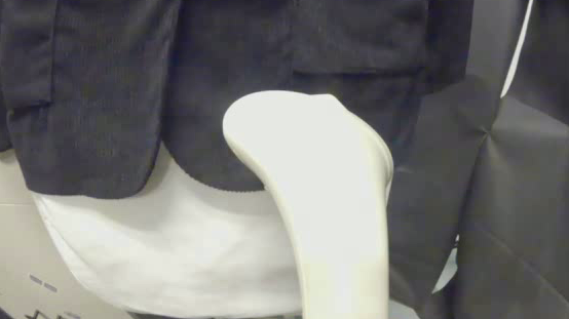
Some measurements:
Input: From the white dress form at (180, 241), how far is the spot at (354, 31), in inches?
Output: I get 9.4 in.
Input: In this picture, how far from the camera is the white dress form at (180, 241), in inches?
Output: Estimated at 10.9 in.
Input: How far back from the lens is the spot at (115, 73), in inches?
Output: That's 8.2 in.
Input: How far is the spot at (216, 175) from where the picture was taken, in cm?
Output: The spot at (216, 175) sits about 24.9 cm away.
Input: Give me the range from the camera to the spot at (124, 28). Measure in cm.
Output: It's about 19.6 cm away.
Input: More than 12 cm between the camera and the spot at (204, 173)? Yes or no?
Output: Yes.
